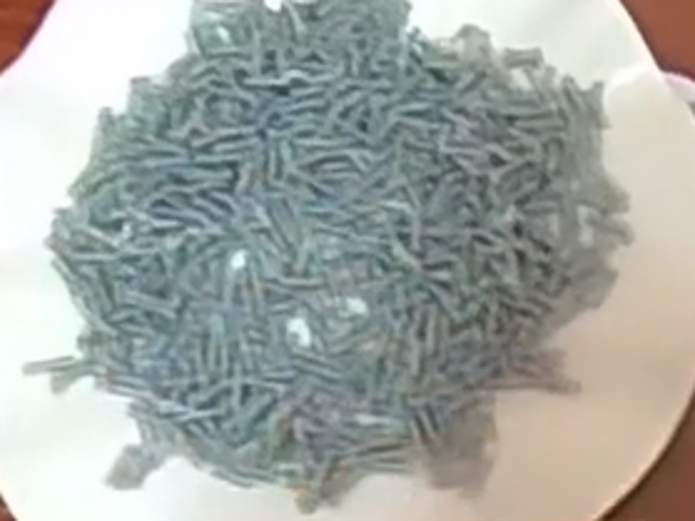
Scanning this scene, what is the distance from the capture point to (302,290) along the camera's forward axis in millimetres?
395

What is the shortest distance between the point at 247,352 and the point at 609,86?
0.114 m

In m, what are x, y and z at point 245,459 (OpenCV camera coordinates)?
(-0.024, 0.047, 0.376)

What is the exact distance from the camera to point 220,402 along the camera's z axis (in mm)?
383

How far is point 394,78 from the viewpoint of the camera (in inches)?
15.95

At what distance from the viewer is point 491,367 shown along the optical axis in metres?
0.381

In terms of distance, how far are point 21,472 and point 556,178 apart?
146mm

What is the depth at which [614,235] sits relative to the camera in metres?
0.390

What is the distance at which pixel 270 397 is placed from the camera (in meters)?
0.384

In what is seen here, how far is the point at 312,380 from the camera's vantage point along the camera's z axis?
38.5cm

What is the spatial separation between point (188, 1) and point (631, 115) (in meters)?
0.122

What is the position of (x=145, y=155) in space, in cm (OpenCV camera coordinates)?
(-5.0, -2.6, 40.0)

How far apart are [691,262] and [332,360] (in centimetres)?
9.1

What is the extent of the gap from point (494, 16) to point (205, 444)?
134 millimetres

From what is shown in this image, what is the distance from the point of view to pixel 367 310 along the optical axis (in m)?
0.391

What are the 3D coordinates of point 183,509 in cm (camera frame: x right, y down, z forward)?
(-3.7, 5.7, 37.0)

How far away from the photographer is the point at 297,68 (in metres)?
0.406

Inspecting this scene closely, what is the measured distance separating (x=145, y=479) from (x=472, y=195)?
10.5cm
